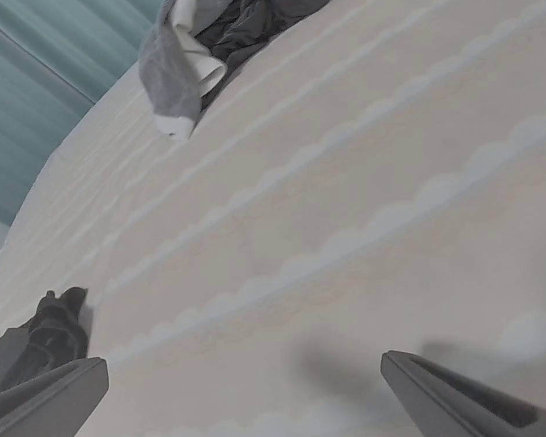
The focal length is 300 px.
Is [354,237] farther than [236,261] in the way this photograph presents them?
No

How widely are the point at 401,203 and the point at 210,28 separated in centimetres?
34.1

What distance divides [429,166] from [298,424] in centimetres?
14.1

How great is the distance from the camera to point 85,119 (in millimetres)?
1149

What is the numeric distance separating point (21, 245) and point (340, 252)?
0.940 metres

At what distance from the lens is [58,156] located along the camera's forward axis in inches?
43.41

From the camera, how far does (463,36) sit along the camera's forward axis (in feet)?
0.570

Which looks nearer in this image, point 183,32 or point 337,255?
point 337,255

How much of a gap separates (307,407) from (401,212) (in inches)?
4.02

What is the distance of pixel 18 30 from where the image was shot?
108.4cm

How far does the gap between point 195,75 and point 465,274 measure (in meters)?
0.337

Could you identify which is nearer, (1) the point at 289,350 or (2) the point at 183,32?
(1) the point at 289,350

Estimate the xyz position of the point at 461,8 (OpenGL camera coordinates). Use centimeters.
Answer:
(15.2, 16.1, -18.6)

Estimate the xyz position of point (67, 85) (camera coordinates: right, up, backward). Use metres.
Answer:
(-1.171, 0.775, -1.393)

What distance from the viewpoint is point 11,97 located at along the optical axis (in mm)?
1337

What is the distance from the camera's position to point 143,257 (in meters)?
0.263

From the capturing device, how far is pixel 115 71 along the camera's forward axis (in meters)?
1.416

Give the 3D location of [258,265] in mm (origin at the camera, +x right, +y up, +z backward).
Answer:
(-9, -29, -182)

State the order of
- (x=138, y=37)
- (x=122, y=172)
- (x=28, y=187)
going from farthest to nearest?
(x=28, y=187), (x=138, y=37), (x=122, y=172)

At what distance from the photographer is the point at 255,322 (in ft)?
0.534

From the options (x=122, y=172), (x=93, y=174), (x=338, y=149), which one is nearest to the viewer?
(x=338, y=149)

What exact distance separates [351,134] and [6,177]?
2.569 meters

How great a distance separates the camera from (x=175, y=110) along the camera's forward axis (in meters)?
0.346
